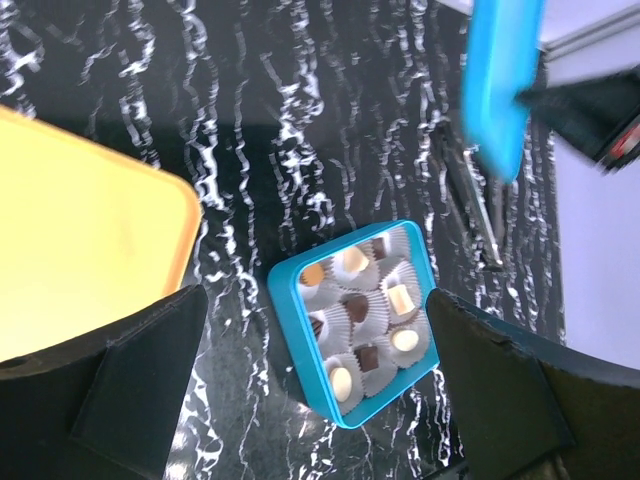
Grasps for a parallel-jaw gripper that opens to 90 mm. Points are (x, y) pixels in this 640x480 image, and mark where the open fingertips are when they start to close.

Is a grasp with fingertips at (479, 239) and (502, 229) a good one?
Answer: Yes

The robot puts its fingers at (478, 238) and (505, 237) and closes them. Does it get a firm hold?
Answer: Yes

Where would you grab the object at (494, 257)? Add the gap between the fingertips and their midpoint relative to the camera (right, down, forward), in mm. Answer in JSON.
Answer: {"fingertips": [[476, 244], [506, 232]], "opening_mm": 89, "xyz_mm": [282, -9, 642]}

